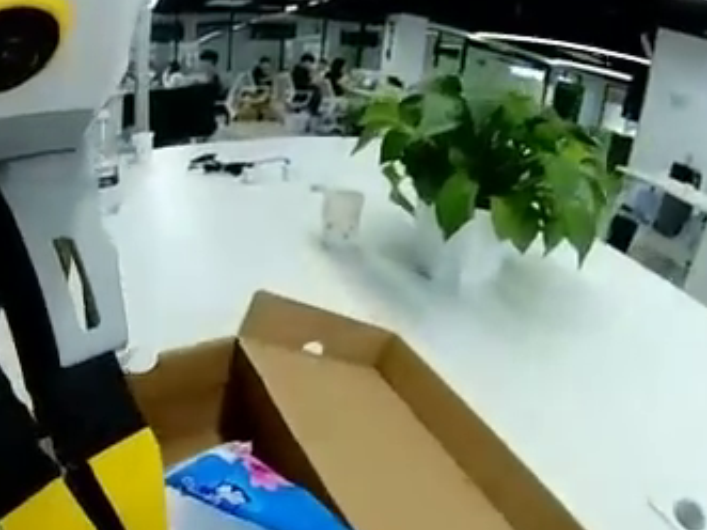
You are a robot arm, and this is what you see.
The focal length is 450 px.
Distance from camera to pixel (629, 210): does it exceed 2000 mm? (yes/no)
yes
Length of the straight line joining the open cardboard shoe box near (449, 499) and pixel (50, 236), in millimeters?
280 mm
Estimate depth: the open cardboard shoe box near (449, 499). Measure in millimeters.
271 mm
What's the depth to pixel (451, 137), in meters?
0.520 m
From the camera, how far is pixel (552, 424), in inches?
15.6 in
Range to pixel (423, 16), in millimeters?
5897 mm
